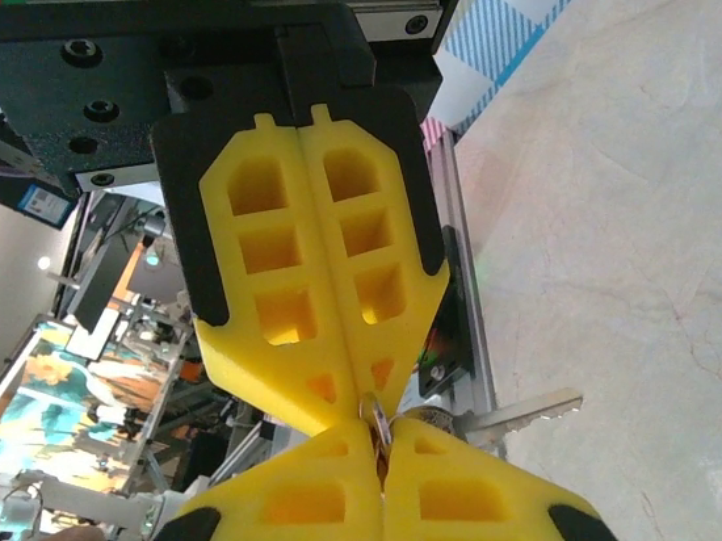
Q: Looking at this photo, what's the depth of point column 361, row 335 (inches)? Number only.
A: 3.8
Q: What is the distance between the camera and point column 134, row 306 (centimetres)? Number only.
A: 357.7
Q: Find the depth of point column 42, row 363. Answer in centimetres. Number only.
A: 356.2
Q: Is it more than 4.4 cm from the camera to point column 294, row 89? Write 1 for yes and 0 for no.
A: 1
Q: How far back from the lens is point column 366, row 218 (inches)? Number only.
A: 3.9
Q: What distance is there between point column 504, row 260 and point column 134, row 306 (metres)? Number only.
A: 3.547
